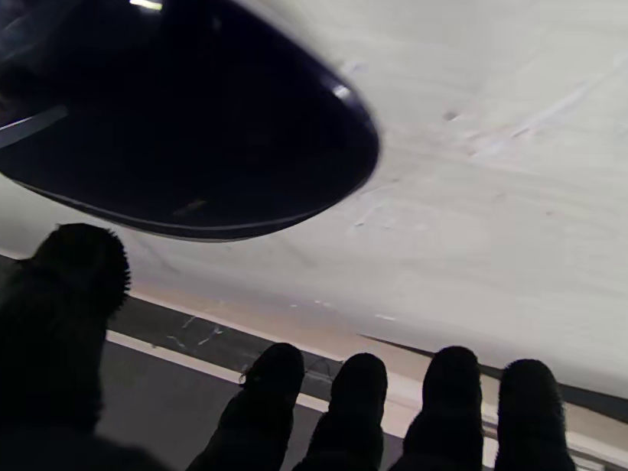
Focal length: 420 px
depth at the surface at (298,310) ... 44.2 cm
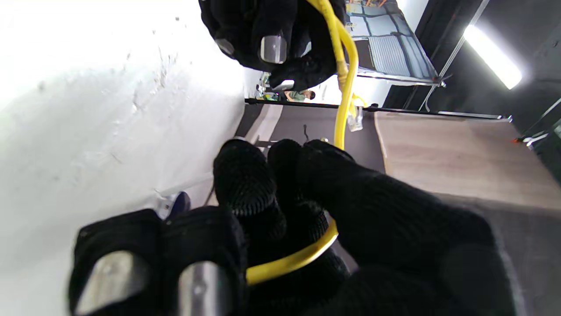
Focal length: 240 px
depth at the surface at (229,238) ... 6.1 cm
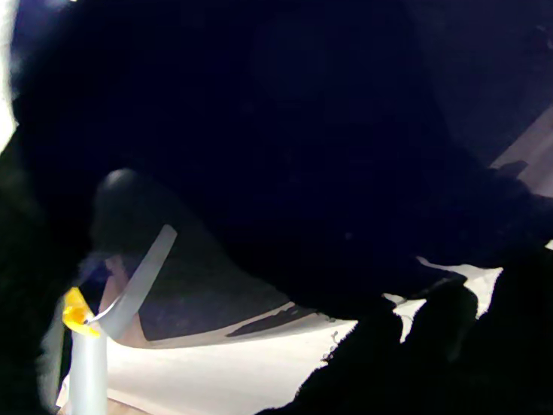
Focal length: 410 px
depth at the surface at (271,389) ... 39.3 cm
